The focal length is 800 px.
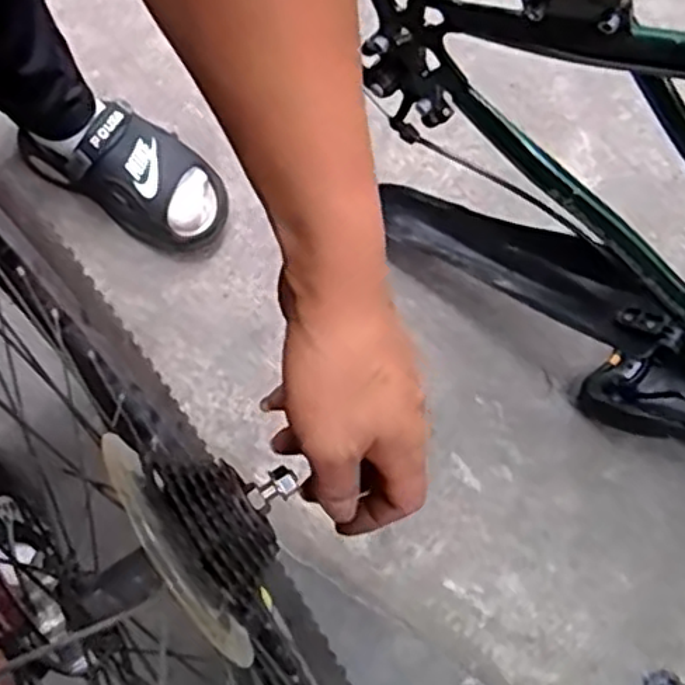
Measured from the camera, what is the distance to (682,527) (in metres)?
0.824

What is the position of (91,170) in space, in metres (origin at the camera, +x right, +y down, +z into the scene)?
(-0.271, -0.186, 0.878)

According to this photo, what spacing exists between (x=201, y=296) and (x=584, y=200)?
0.488m

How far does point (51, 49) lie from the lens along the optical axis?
825mm

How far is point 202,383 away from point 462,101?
461 millimetres

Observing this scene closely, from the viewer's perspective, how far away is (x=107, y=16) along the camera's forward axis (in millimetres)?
1029

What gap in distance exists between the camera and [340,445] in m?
0.348

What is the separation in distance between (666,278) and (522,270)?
0.266 m

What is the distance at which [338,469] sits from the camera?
357 millimetres

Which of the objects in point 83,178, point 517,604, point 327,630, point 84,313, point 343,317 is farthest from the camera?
point 83,178

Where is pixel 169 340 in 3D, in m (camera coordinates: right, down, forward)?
(-0.195, -0.002, 0.905)

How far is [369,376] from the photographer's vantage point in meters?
0.332

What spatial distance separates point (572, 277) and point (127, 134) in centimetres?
50.1

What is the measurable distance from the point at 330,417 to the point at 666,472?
61.8 centimetres

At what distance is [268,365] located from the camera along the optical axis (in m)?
0.883

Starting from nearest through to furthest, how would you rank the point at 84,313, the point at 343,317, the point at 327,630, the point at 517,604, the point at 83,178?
the point at 343,317, the point at 84,313, the point at 327,630, the point at 517,604, the point at 83,178

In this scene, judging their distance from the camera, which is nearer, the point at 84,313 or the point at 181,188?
the point at 84,313

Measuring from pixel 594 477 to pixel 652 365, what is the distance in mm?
134

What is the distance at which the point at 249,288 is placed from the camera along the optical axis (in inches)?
35.62

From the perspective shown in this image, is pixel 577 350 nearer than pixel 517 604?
No

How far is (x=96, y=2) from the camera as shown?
1034 millimetres

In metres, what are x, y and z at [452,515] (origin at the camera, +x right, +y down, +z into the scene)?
(0.114, 0.180, 0.829)

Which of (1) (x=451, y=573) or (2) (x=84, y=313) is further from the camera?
(1) (x=451, y=573)
